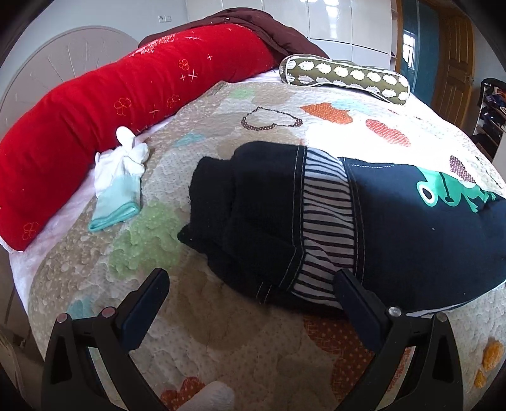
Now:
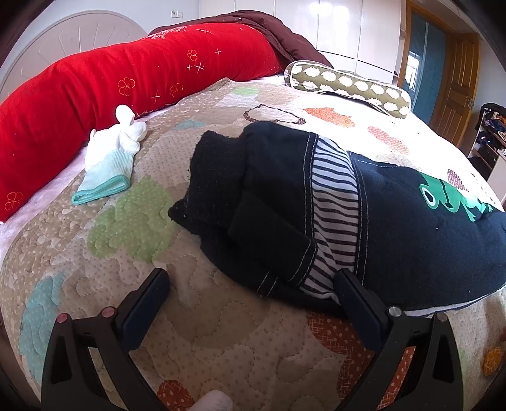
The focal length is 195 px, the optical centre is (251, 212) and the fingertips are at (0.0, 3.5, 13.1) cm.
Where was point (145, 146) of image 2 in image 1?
[149, 167]
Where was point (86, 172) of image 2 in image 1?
[97, 198]
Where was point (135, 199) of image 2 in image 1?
[147, 222]
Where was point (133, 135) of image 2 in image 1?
[136, 158]
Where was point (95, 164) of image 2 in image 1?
[105, 189]
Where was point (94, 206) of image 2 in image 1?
[110, 232]
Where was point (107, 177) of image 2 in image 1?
[119, 204]
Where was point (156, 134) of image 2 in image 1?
[158, 153]
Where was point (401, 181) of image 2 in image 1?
[397, 181]
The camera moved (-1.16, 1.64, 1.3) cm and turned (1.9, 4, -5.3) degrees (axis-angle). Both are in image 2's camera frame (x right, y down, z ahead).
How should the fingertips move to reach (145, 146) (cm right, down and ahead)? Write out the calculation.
In image 1: (149, 167)
Lens distortion: too large to triangulate
Depth by eye ≈ 20.5 cm
Right of the camera ≈ -13.2 cm
Down from the camera ≈ -8.2 cm
Offset = (right, down, depth) - fingertips = (-13.2, -8.2, 20.5) - (0.0, 3.5, 13.1) = (-13.2, -11.7, 7.4) cm
Between the fingers? no
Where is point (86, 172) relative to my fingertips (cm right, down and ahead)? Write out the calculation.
In image 1: (97, 198)
Lens distortion: too large to triangulate
Depth by eye ≈ 16.8 cm
Right of the camera ≈ -19.9 cm
Down from the camera ≈ -4.8 cm
Offset = (right, down, depth) - fingertips = (-19.9, -4.8, 16.8) - (0.0, 3.5, 13.1) = (-19.9, -8.3, 3.7) cm
Between the fingers? no
